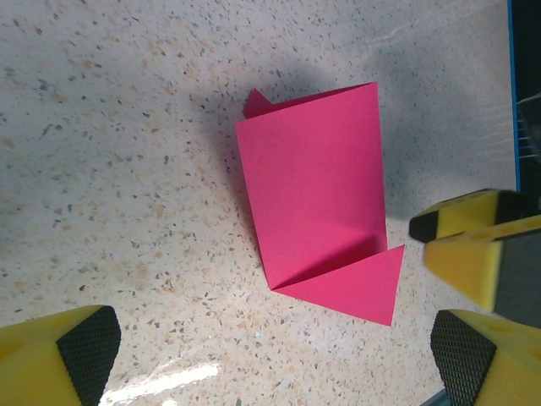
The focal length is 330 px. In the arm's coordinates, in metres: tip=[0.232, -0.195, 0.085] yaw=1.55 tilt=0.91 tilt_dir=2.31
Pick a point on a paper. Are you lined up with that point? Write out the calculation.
Paper: pixel (310, 150)
Going straight down, the gripper lands at: (159, 290)
Offset right in the image ≈ 0.066 m
Offset up in the image ≈ 0.070 m
Image right, in the arm's axes = (cos(yaw), sin(yaw)) = (cos(1.55), sin(1.55)) = (0.021, 1.000)
Image up, in the arm's axes = (-sin(yaw), cos(yaw)) = (-1.000, 0.021)
Move = offset right × image right + offset up × image up = 0.066 × (0.021, 1.000) + 0.070 × (-1.000, 0.021) = (-0.069, 0.067) m
Goal = tip + move = (0.232, -0.195) + (-0.069, 0.067) = (0.163, -0.128) m
Distance to move = √((-0.069)² + 0.067²) = 0.096 m
Lined up (within 0.02 m)? 0.096 ≥ 0.02, so no
